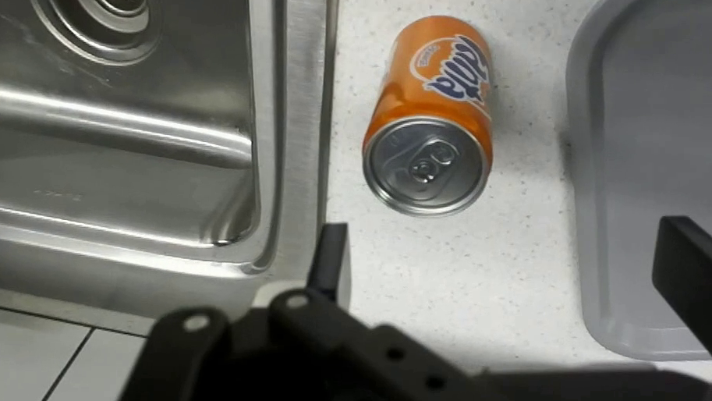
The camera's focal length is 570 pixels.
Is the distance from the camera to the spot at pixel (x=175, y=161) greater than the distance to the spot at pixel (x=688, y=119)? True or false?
true
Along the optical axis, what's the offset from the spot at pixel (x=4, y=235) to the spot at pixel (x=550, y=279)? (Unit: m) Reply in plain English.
Around -0.081m, I think.
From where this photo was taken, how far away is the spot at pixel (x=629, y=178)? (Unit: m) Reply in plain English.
It's about 0.340m away.
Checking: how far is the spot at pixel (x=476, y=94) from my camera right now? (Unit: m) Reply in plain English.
That's 0.247m.
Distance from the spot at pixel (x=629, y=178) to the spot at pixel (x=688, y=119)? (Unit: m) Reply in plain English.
My estimate is 0.049m.
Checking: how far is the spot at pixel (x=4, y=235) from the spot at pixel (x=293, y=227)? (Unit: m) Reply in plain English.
About 0.254m.
